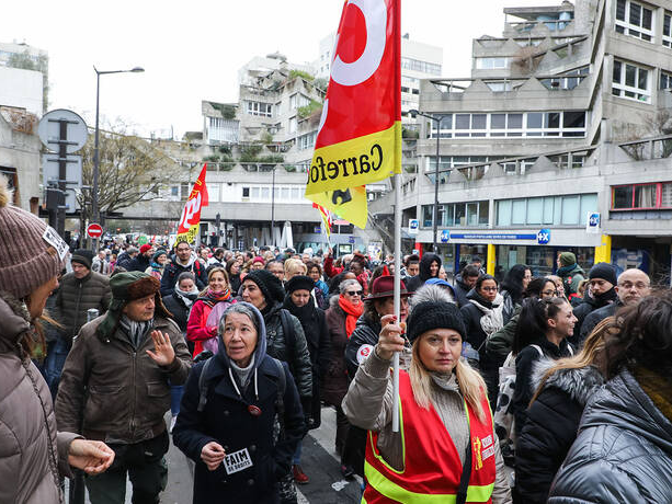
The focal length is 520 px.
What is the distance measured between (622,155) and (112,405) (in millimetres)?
28114

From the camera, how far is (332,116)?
126 inches

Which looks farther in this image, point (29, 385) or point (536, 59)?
point (536, 59)

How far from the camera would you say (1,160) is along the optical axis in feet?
58.7

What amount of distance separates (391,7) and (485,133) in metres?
40.1

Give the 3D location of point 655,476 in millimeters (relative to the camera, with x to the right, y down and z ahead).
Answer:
(890, 625, 1450)

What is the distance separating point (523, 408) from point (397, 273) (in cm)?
157

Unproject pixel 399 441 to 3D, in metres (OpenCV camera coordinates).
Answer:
(0.32, 0.94, 2.60)

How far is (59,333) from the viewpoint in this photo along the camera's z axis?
6061mm

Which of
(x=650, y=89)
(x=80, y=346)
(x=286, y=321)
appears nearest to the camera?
(x=80, y=346)

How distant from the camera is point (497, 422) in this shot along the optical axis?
154 inches

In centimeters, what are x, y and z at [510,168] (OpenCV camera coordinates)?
(1119, -538, 3341)

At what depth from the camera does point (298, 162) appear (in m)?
62.4

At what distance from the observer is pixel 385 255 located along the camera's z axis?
1573 inches

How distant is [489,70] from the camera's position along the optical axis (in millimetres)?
58776

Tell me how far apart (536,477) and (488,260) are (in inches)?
1310

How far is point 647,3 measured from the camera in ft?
105

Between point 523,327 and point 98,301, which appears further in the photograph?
point 98,301

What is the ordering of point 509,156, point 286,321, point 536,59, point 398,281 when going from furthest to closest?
point 536,59
point 509,156
point 286,321
point 398,281

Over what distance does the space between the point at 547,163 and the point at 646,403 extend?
31462 mm

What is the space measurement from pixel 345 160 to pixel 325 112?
46 centimetres

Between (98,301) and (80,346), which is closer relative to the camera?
(80,346)

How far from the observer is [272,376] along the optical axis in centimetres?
330
